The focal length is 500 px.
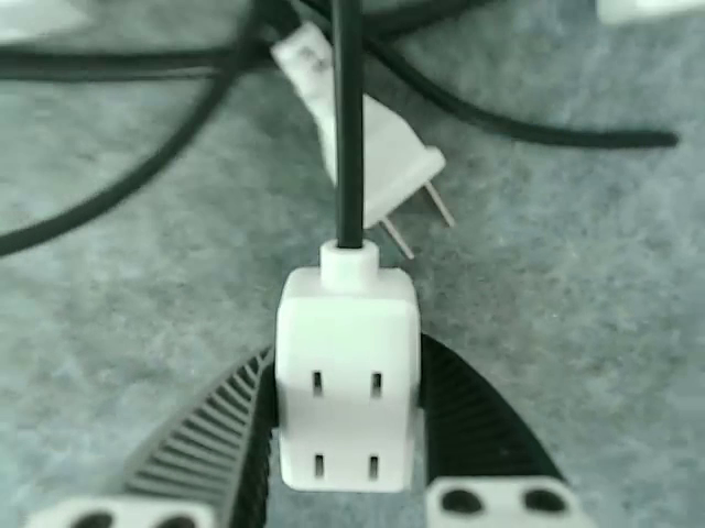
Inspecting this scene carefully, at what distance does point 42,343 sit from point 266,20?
0.098 m

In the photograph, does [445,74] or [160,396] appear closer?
[445,74]

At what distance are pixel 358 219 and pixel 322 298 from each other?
1.7 centimetres

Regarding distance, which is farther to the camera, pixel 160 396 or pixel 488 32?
pixel 160 396

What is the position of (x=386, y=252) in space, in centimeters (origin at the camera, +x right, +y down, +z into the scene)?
(0.9, -0.3, 12.5)

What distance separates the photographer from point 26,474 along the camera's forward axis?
0.462ft

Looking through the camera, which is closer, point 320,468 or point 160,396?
point 320,468

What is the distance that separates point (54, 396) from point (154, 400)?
0.026 meters

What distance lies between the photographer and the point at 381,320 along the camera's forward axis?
0.098 m

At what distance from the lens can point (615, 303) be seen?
0.131 metres

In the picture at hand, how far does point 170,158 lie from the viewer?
0.109 m

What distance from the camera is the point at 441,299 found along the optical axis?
129 mm

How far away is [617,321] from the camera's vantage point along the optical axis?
13.3 centimetres

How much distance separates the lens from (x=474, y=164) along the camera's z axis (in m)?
0.118

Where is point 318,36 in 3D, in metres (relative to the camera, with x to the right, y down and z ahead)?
(-0.006, -0.044, 0.097)

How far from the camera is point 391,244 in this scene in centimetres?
12.4

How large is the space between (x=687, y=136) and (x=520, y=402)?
79 mm
